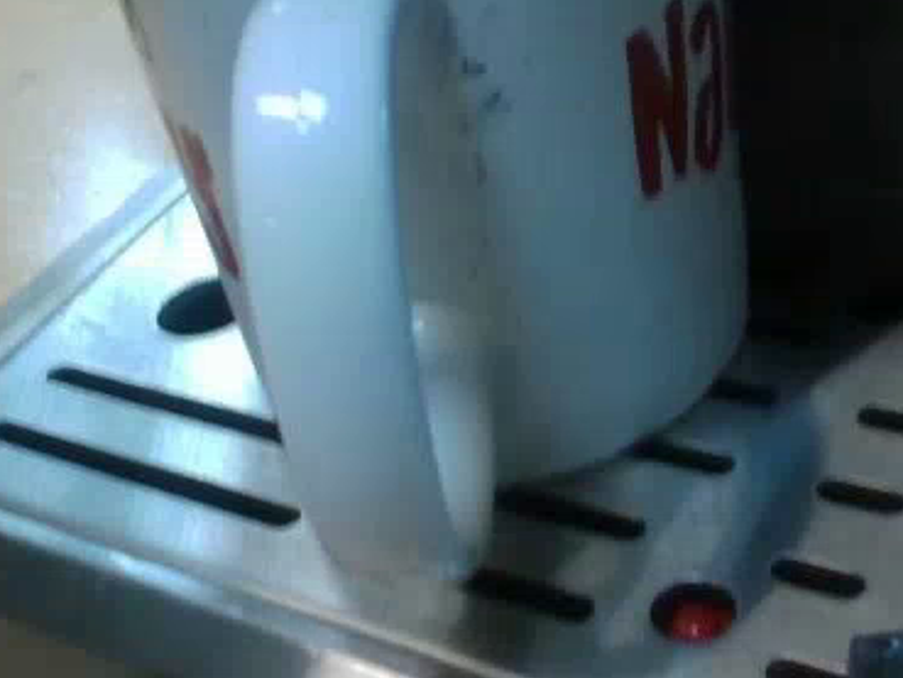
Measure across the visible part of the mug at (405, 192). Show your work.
Real span ≈ 7.5 cm
Edges: (197, 204), (737, 174)
Span in the image = sqrt((737 - 197)^2 + (204 - 174)^2) = 541 px
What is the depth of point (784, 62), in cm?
24.0
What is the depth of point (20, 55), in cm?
51.2
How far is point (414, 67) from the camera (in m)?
0.162
